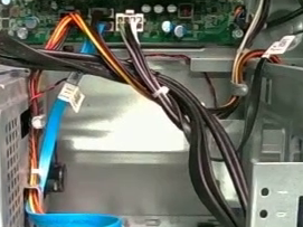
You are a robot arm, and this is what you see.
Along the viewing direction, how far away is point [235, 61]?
roughly 12.6 in
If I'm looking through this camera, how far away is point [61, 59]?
roughly 10.5 in
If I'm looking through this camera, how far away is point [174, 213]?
roughly 14.4 in
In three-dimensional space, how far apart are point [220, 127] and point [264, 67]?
roughly 1.7 in
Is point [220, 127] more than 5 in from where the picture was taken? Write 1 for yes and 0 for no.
1
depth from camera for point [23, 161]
roughly 10.3 in
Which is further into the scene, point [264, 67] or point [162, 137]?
point [162, 137]
